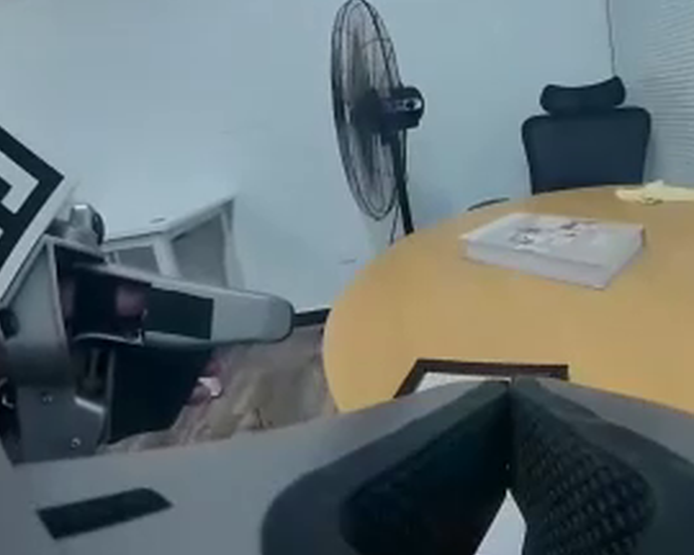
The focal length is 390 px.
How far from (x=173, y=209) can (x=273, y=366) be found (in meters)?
0.94

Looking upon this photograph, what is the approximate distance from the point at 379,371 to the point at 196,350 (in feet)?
0.85

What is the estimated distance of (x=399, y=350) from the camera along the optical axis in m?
0.46

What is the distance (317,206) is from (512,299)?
1.56 m

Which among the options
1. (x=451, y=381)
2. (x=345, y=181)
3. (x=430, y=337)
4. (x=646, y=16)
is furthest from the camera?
(x=345, y=181)

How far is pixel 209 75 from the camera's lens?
1838 millimetres

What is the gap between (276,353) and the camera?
2066 millimetres

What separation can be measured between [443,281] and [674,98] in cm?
111.6

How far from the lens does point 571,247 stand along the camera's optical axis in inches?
19.29

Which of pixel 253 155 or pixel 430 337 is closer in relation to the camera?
pixel 430 337

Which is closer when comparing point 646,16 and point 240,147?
point 646,16

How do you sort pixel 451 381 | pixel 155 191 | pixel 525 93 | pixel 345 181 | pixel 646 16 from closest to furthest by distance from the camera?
1. pixel 451 381
2. pixel 646 16
3. pixel 525 93
4. pixel 345 181
5. pixel 155 191

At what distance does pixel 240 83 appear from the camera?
5.971ft

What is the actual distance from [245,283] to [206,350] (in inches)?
80.42

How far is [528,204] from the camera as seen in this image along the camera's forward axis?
884mm

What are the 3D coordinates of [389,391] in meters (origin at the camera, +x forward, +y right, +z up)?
(0.398, 0.037, -0.113)

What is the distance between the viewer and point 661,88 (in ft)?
3.03

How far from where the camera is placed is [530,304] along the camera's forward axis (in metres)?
0.46

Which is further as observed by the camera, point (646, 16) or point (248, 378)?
point (248, 378)

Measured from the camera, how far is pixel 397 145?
1.35m

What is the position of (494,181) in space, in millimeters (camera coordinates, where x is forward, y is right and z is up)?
(1695, 671, 443)

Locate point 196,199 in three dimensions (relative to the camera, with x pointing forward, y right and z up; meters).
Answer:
(2.076, -0.778, 0.367)

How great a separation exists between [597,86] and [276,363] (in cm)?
188.7
